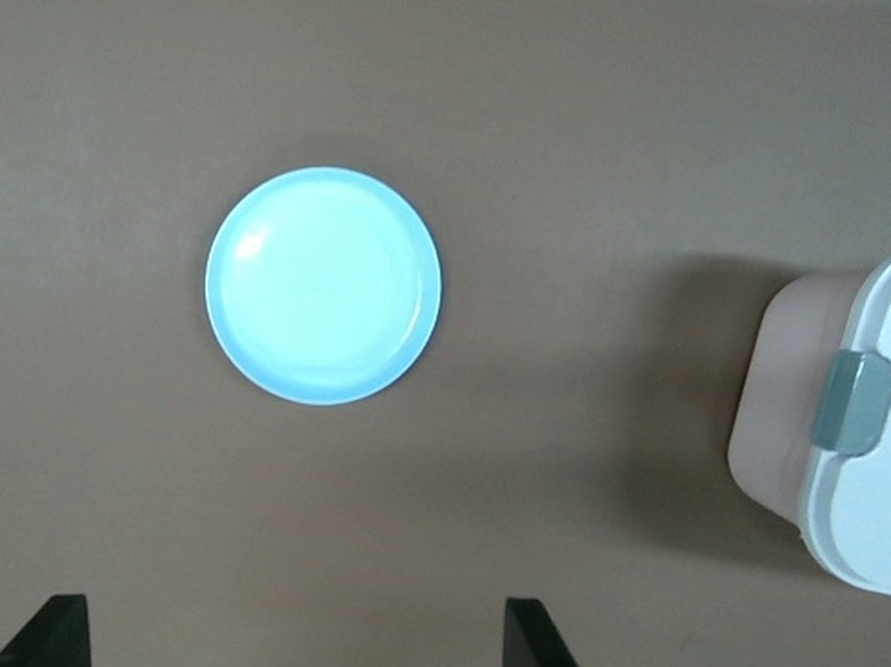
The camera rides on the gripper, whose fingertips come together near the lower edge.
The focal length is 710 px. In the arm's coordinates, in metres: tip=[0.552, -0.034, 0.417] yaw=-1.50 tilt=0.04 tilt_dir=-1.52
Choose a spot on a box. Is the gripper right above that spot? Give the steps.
Box: at (862, 438)
Spot straight below the gripper: (308, 404)
Gap right in the picture ~ 0.352 m
Gap up in the picture ~ -0.011 m
Picture right, in the arm's axes = (cos(yaw), sin(yaw)) = (cos(-1.50), sin(-1.50)) = (0.071, -0.997)
Picture up, in the arm's axes = (-sin(yaw), cos(yaw)) = (0.997, 0.071)
Move = gap right * picture right + gap up * picture up = 0.352 * (0.071, -0.997) + (-0.011) * (0.997, 0.071) = (0.014, -0.352) m
New position = tip + move = (0.552, -0.034) + (0.014, -0.352) = (0.566, -0.386) m
Length of the move = sqrt(0.014**2 + (-0.352)**2) = 0.352 m
Lined up (within 0.02 m)? 0.352 >= 0.02, so no
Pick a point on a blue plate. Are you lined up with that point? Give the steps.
Blue plate: at (324, 286)
Spot straight below the gripper: (308, 404)
Gap right in the picture ~ 0.016 m
Gap up in the picture ~ 0.095 m
Picture right, in the arm's axes = (cos(yaw), sin(yaw)) = (cos(-1.50), sin(-1.50)) = (0.071, -0.997)
Picture up, in the arm's axes = (-sin(yaw), cos(yaw)) = (0.997, 0.071)
Move = gap right * picture right + gap up * picture up = 0.016 * (0.071, -0.997) + 0.095 * (0.997, 0.071) = (0.096, -0.009) m
New position = tip + move = (0.552, -0.034) + (0.096, -0.009) = (0.648, -0.043) m
Length of the move = sqrt(0.096**2 + (-0.009)**2) = 0.096 m
Lined up (within 0.02 m)? 0.096 >= 0.02, so no
